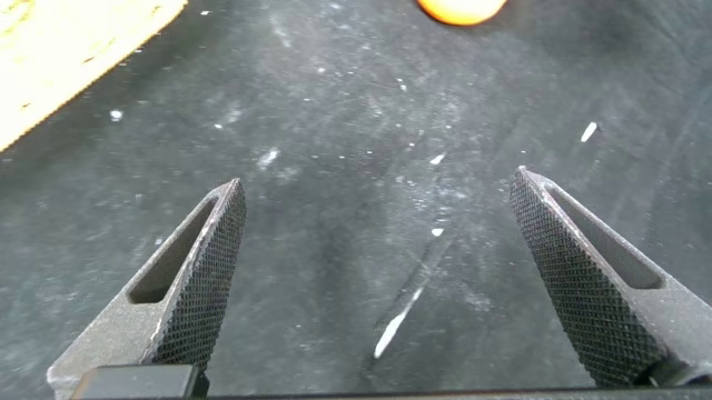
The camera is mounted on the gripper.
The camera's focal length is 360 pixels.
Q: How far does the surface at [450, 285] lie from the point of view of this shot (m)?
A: The camera is separated from the surface at [450, 285] by 0.214 meters.
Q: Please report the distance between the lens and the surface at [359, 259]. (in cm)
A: Along the camera's viewing axis, the surface at [359, 259] is 20.9 centimeters out.
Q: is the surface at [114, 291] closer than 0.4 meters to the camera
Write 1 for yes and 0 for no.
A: 1
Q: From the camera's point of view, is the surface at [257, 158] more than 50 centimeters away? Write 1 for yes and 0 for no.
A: 0
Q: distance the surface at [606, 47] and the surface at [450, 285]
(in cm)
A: Taking depth into account, the surface at [606, 47] and the surface at [450, 285] are 25.0 centimeters apart.
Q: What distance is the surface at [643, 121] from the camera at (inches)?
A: In this image, the depth of the surface at [643, 121] is roughly 11.1 inches.
